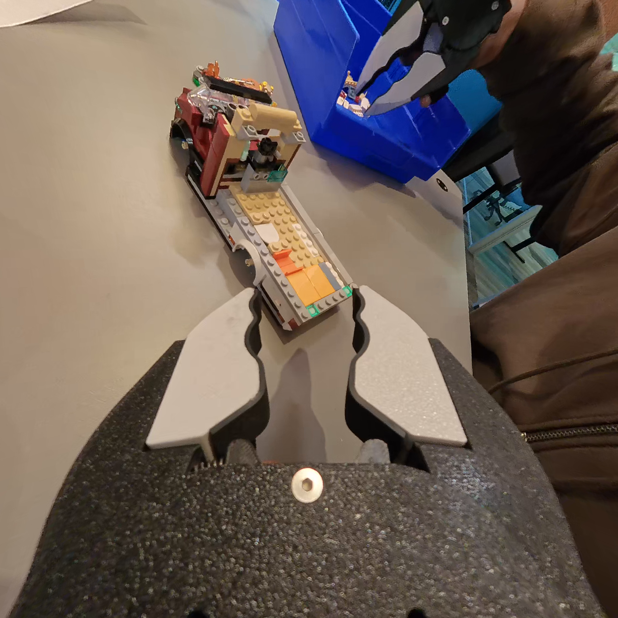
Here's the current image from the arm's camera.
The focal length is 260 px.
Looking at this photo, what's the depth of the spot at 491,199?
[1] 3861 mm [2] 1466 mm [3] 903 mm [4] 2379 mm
[1] 3861 mm
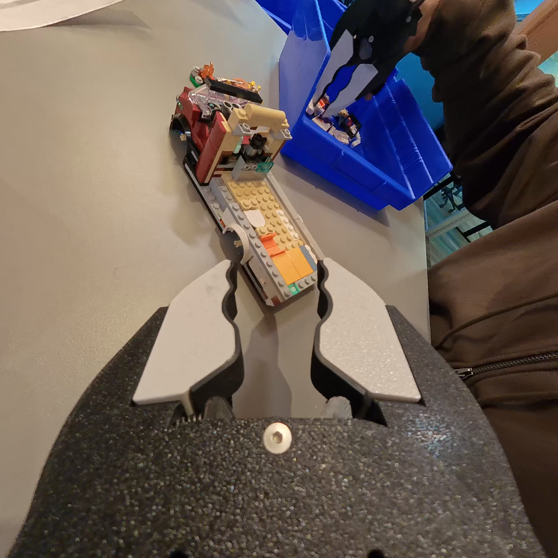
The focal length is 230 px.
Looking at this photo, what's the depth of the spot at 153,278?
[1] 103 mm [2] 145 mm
[2] 145 mm
